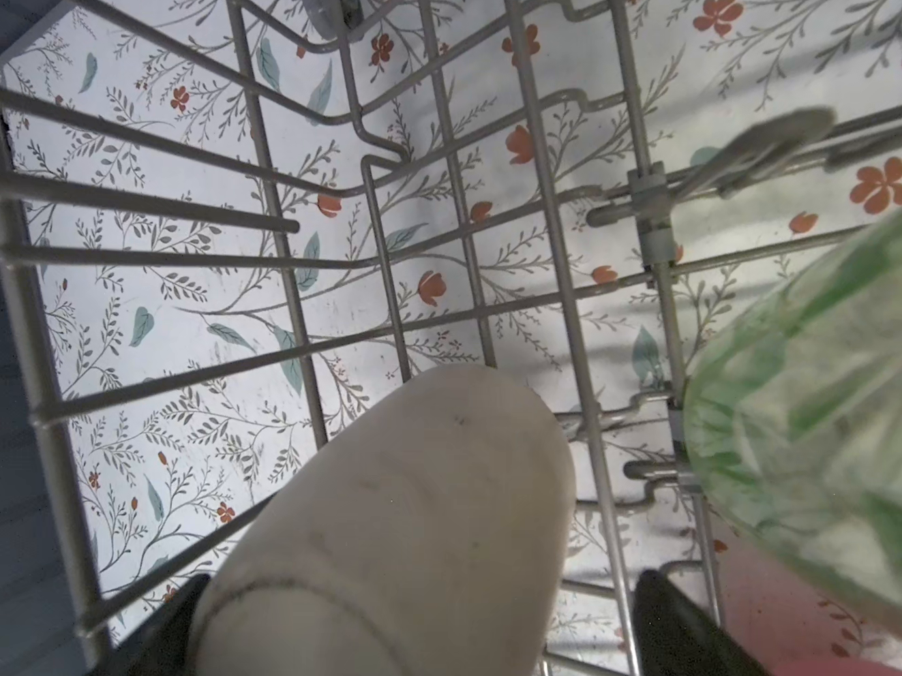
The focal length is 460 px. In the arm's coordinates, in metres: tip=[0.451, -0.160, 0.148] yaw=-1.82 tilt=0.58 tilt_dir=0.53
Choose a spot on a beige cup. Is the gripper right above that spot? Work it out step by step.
Beige cup: at (392, 549)
Where the gripper would land: (420, 601)
Gap right in the image: about 0.003 m
Gap up in the image: about 0.019 m
Image right, in the arm's axes = (cos(yaw), sin(yaw)) = (cos(-1.82), sin(-1.82)) = (-0.247, -0.969)
Image up, in the arm's axes = (-sin(yaw), cos(yaw)) = (0.969, -0.247)
Move = gap right * image right + gap up * image up = 0.003 * (-0.247, -0.969) + 0.019 * (0.969, -0.247) = (0.018, -0.008) m
New position = tip + move = (0.451, -0.160) + (0.018, -0.008) = (0.469, -0.168) m
Distance to move = sqrt(0.018^2 + (-0.008)^2) = 0.01970 m
Lined up (within 0.02 m)? 0.01970 < 0.02, so yes
